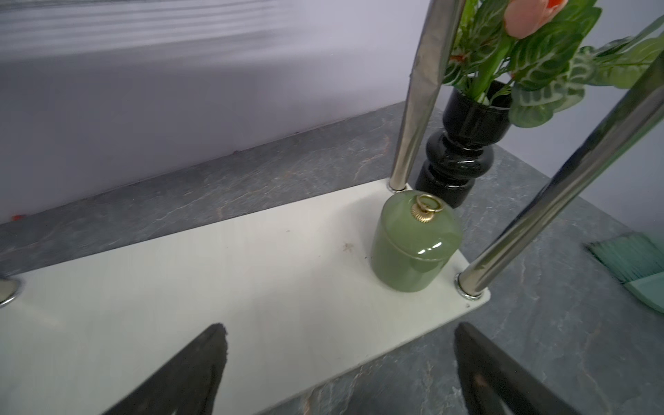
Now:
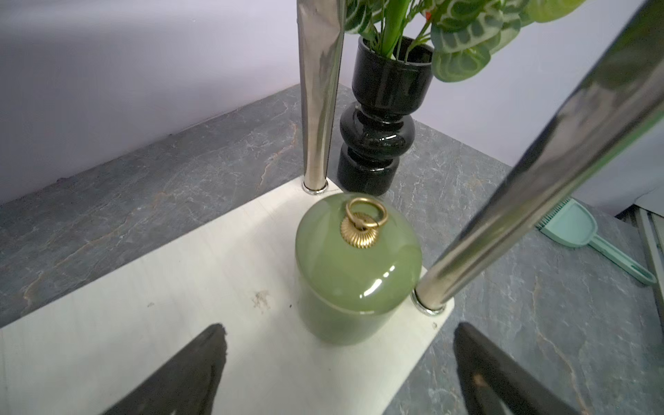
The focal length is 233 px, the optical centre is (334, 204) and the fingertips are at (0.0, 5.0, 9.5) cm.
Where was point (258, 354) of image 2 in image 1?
[342, 276]
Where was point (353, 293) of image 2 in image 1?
[411, 246]
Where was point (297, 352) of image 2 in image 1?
[365, 283]
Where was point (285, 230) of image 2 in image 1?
[369, 210]
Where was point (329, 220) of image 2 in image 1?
[404, 204]
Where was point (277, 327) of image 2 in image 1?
[355, 266]
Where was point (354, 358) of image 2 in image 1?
[401, 301]
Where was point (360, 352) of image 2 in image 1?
[405, 299]
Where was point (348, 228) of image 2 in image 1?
[415, 208]
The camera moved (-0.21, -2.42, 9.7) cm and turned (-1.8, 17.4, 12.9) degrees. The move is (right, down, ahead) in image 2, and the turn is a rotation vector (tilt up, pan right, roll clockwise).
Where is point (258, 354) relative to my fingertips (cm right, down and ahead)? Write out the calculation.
Same point in image 1: (342, 276)
Lens distortion: small
Corrected for the turn = (342, 276) rotated by (1.8, -17.4, -12.9) degrees = (286, 274)
Disparity in y = 274 - 354 = -80 px
Pixels from centre = 274 - 204 = 70 px
Depth = (focal length * move down - pixels from centre * move ahead) / disparity = (233 * (-2.42) - 70 * 9.7) / (-80) = (-563.86 - 679) / (-80) = -1242.86 / (-80) = 15.5 cm
Right of the camera: about -5.1 cm
Down from the camera: about 9.4 cm
Offset = (right, down, depth) - fingertips = (-5.1, 9.4, 15.5) - (0.0, 5.0, 9.5) = (-5.1, 4.4, 6.0) cm
Between the fingers? no
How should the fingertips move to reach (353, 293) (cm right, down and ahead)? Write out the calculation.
Same point in image 1: (411, 246)
Lens distortion: small
Corrected for the turn = (411, 246) rotated by (1.8, -17.4, -12.9) degrees = (344, 227)
Disparity in y = 227 - 293 = -66 px
Pixels from centre = 227 - 204 = 23 px
Depth = (focal length * move down - pixels from centre * move ahead) / disparity = (233 * (-2.42) - 23 * 9.7) / (-66) = (-563.86 - 223.1) / (-66) = -786.96 / (-66) = 11.9 cm
Right of the camera: about 0.9 cm
Down from the camera: about 4.3 cm
Offset = (right, down, depth) - fingertips = (0.9, 4.3, 11.9) - (0.0, 5.0, 9.5) = (0.9, -0.7, 2.4) cm
Between the fingers? no
